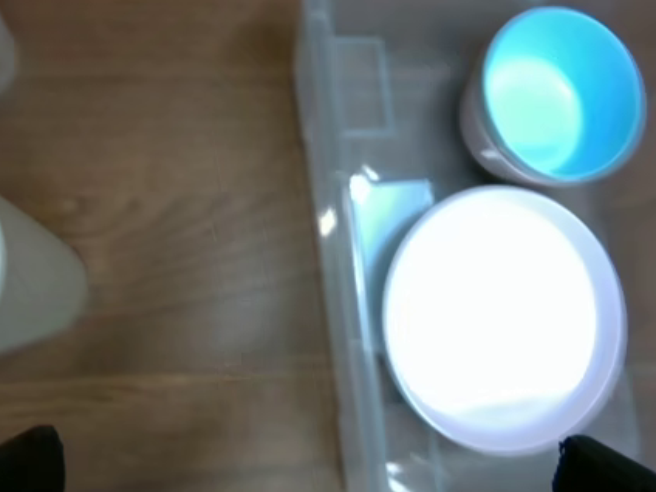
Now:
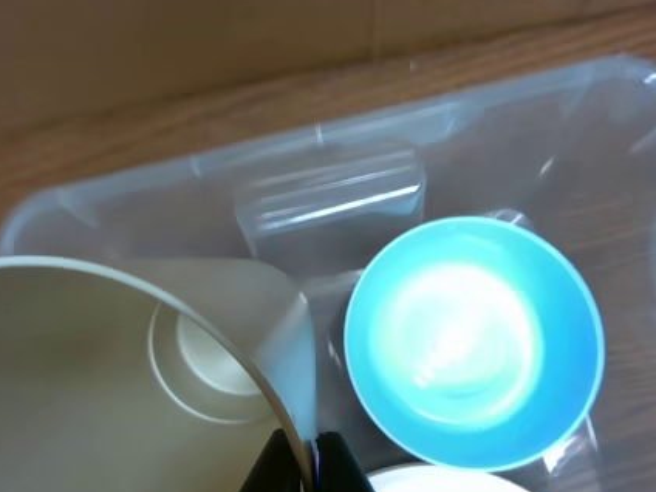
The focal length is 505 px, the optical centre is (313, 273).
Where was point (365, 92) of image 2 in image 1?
out of view
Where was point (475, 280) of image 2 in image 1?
[541, 68]
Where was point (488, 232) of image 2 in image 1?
[569, 23]
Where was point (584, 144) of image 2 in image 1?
out of view
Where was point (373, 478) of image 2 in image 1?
[468, 189]
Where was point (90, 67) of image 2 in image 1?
out of view
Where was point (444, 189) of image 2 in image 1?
out of view
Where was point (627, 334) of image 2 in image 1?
hidden
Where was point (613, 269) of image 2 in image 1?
hidden
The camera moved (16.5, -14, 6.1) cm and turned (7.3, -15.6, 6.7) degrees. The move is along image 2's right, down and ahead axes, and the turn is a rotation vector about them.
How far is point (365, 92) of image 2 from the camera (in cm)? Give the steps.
In image 1: out of view, so can't triangulate
Depth by eye ≈ 34.8 cm
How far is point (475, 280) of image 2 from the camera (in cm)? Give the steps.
In image 1: (541, 68)
Lens distortion: small
Corrected for the turn = (541, 68) rotated by (-7.3, 15.6, -6.7) degrees = (689, 75)
Parallax in x = 689 − 475 = 214 px
Pixels from centre = 689 − 313 = 376 px
Depth = (focal length × move right − pixels from centre × move ahead) / parallax = (505 × 16.5 − 376 × 6.1) / 214 = (8332.5 − 2293.6) / 214 = 6038.9 / 214 = 28.2 cm
